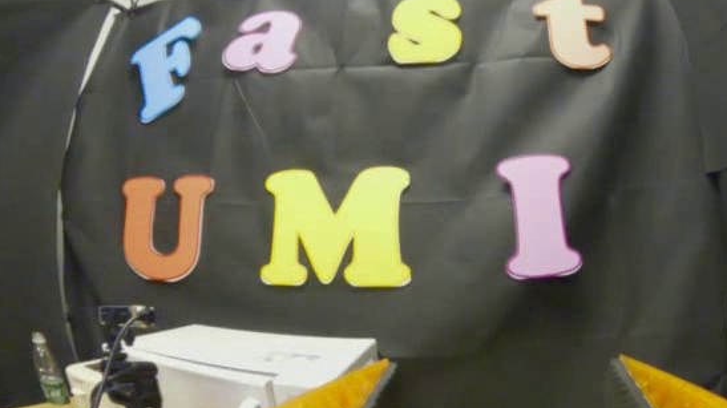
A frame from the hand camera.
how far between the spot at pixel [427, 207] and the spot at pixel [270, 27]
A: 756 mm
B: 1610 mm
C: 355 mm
A
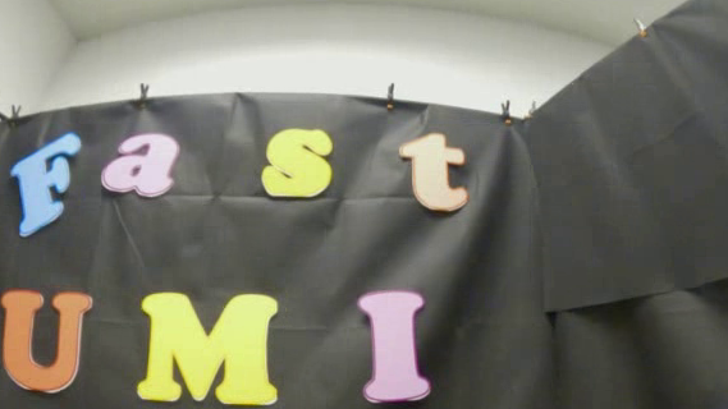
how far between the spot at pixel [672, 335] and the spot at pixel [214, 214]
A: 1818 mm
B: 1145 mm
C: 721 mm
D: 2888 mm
B
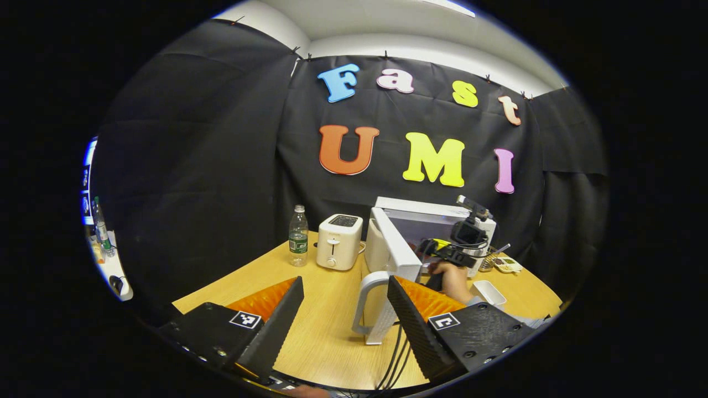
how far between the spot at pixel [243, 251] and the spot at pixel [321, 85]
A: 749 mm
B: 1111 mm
B
